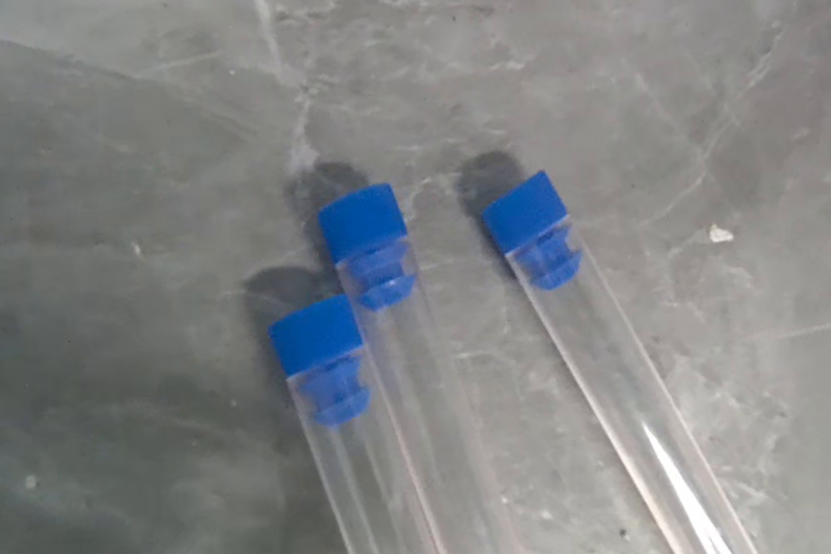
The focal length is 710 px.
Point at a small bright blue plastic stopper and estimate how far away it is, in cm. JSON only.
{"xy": [318, 343], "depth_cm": 12.7}
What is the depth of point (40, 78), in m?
0.134
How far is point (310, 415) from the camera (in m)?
0.136
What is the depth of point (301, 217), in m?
0.142
